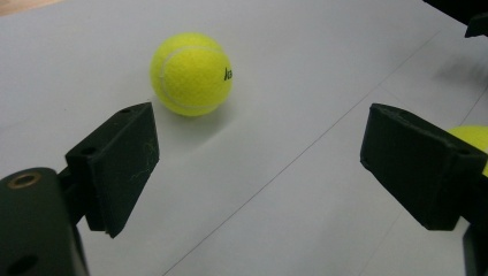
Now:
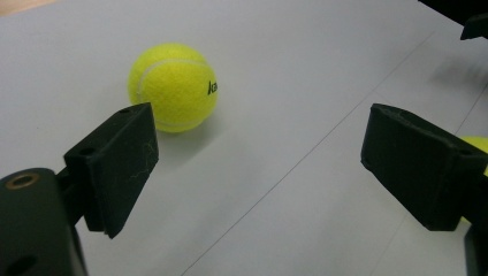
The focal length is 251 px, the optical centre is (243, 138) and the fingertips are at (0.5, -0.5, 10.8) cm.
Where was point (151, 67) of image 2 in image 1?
[173, 52]
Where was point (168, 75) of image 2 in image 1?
[189, 60]
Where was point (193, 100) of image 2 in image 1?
[211, 84]
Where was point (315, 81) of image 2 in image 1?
[323, 74]
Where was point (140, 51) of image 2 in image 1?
[163, 39]
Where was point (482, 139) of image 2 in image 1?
[484, 128]
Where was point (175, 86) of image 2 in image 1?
[195, 70]
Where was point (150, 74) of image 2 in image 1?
[172, 59]
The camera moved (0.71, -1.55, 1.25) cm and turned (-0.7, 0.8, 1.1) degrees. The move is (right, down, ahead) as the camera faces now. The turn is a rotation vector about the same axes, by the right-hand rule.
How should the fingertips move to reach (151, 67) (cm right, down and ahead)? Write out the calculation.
Match in image 1: (173, 52)
Lens distortion: small
Corrected for the turn = (173, 52) rotated by (0.7, -0.8, -1.1) degrees = (167, 50)
Parallax in y = 50 - 67 = -17 px
Pixels from centre = 50 - 138 = -88 px
Depth = (focal length * move down - pixels from centre * move ahead) / parallax = (251 * (-1.55) - (-88) * 1.25) / (-17) = (-389.05 - (-110)) / (-17) = -279.05 / (-17) = 16.4 cm
Right of the camera = (x - centre x) * depth / focal length = (151 - 243) * 16.4 / 251 = -6.0 cm
Down from the camera = (y - centre y) * depth / focal length = (67 - 138) * 16.4 / 251 = -4.6 cm
From the fingertips = (right, down, depth) - fingertips = (-6.0, -4.6, 16.4) - (0.5, -0.5, 10.8) = (-6.5, -4.1, 5.6) cm
Would closing now pinch that exact spot? no
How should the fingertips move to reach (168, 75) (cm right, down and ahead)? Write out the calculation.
Match in image 1: (189, 60)
Lens distortion: small
Corrected for the turn = (189, 60) rotated by (0.7, -0.8, -1.1) degrees = (184, 57)
Parallax in y = 57 - 75 = -18 px
Pixels from centre = 57 - 138 = -81 px
Depth = (focal length * move down - pixels from centre * move ahead) / parallax = (251 * (-1.55) - (-81) * 1.25) / (-18) = (-389.05 - (-101.25)) / (-18) = -287.8 / (-18) = 16.0 cm
Right of the camera = (x - centre x) * depth / focal length = (168 - 243) * 16.0 / 251 = -4.8 cm
Down from the camera = (y - centre y) * depth / focal length = (75 - 138) * 16.0 / 251 = -4.0 cm
From the fingertips = (right, down, depth) - fingertips = (-4.8, -4.0, 16.0) - (0.5, -0.5, 10.8) = (-5.3, -3.5, 5.2) cm
Would closing now pinch that exact spot? no
